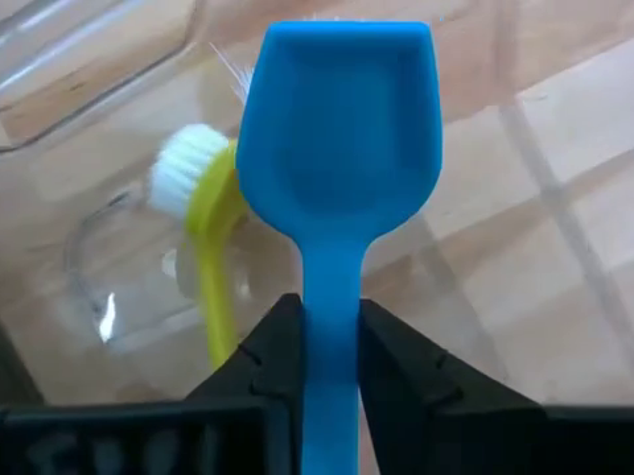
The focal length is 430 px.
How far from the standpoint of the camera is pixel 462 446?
0.052m

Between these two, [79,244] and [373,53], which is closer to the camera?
[373,53]

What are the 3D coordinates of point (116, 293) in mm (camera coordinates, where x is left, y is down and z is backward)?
(93, 26, -194)

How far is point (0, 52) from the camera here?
0.179m

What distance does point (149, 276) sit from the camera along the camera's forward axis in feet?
0.636

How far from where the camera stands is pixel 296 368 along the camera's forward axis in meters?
0.069

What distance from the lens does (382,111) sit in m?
0.082

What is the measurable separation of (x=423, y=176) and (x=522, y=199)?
5.33 inches

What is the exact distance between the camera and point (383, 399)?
0.080 meters

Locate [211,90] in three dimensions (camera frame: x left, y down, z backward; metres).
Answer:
(0.046, -0.065, -0.186)

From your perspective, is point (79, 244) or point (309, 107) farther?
point (79, 244)

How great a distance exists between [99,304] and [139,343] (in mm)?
26

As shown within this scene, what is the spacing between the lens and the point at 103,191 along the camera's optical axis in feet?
0.617

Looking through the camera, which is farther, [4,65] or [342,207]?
[4,65]

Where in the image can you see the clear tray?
[42, 93]

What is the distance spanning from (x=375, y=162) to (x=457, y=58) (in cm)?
13.4

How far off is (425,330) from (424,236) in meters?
0.045

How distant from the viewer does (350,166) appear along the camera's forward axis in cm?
8.4
